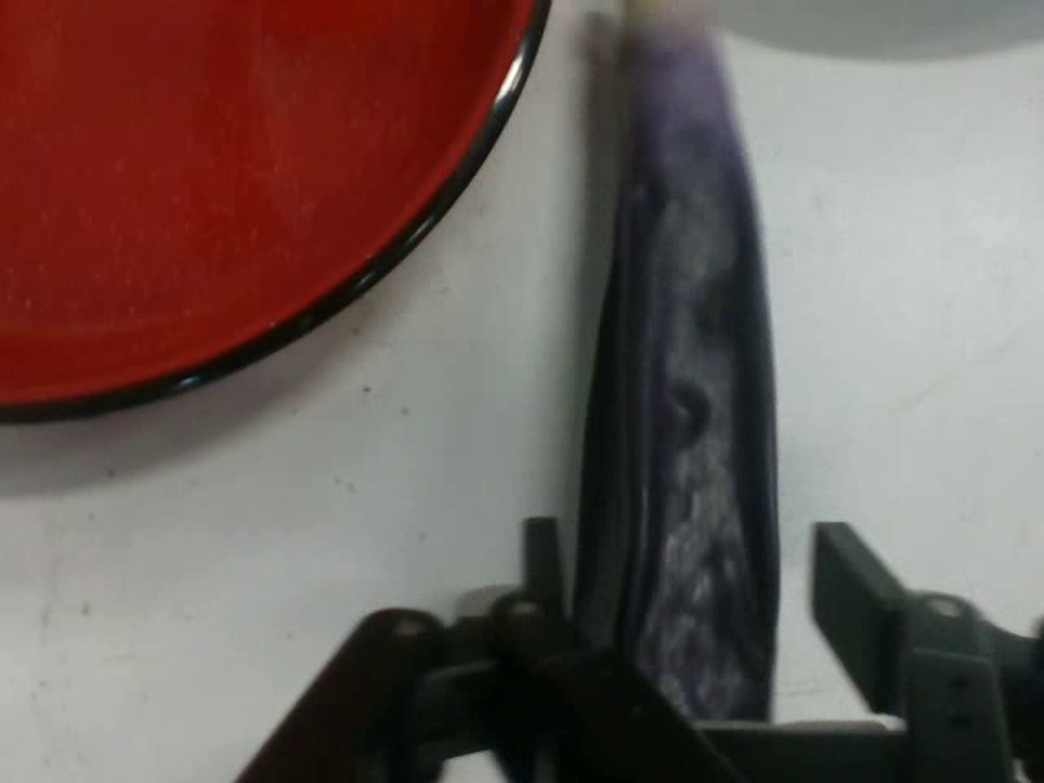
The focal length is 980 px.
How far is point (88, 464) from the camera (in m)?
0.243
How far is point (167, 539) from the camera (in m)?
0.239
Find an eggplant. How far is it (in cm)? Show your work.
Position in the image: (695, 328)
Edge pixels: (596, 366), (773, 374)
Size in pixels = √((773 − 596)² + (374 − 366)²) = 177 px
True size ≈ 4.1 cm
Depth = focal length × true size ÷ size in pixels = 980 × 4.1 ÷ 177 = 22.7 cm
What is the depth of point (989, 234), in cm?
24.7
